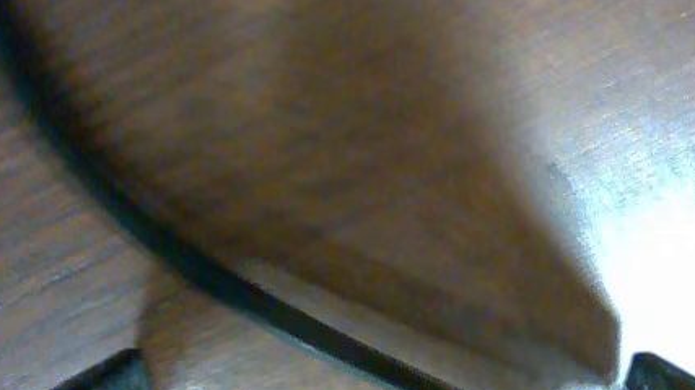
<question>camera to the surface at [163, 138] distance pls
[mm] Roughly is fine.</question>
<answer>88 millimeters</answer>
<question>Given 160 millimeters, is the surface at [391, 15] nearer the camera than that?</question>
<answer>Yes</answer>
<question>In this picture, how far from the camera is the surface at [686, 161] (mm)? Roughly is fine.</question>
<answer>85 millimeters</answer>
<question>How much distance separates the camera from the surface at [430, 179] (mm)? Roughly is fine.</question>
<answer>88 millimeters</answer>
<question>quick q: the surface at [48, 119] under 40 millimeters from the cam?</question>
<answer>No</answer>
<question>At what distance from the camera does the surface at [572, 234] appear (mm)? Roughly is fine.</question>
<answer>90 millimeters</answer>
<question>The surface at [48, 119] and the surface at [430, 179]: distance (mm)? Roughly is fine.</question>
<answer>62 millimeters</answer>
